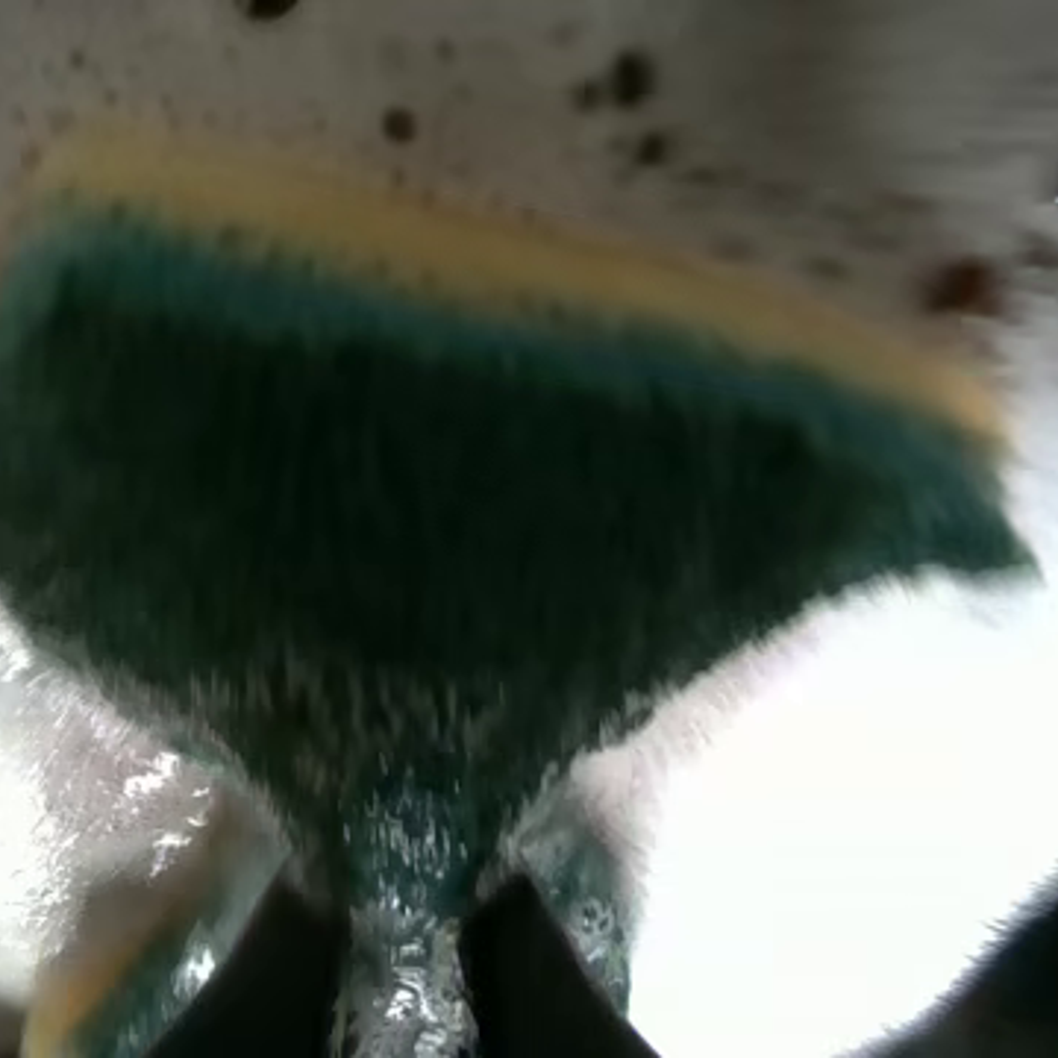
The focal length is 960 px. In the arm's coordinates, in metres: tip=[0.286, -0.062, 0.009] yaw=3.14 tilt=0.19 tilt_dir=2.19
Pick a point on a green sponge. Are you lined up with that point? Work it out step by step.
Green sponge: pixel (430, 504)
Spot straight below the gripper: (396, 867)
Offset right in the image ~ 0.003 m
Offset up in the image ~ 0.045 m
Image right, in the arm's axes = (cos(yaw), sin(yaw)) = (cos(3.14), sin(3.14)) = (-1.000, 0.002)
Image up, in the arm's axes = (-sin(yaw), cos(yaw)) = (-0.002, -1.000)
Move = offset right * image right + offset up * image up = 0.003 * (-1.000, 0.002) + 0.045 * (-0.002, -1.000) = (-0.003, -0.045) m
Goal = tip + move = (0.286, -0.062) + (-0.003, -0.045) = (0.283, -0.107) m
Distance to move = sqrt((-0.003)**2 + (-0.045)**2) = 0.045 m
Lined up (within 0.02 m)? 0.045 >= 0.02, so no
